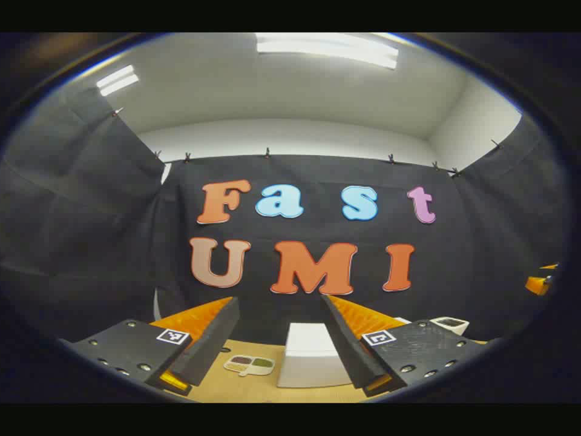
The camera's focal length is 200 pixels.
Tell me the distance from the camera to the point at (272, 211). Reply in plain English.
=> Estimated at 69.0 cm.
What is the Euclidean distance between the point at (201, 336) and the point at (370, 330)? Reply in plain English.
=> The distance is about 8.6 cm.
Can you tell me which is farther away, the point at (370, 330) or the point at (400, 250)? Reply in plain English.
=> The point at (400, 250) is more distant.
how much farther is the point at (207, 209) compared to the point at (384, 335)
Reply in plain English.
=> The point at (207, 209) is 63.3 cm farther back.
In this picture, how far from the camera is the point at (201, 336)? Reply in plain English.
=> It's 7.1 cm away.
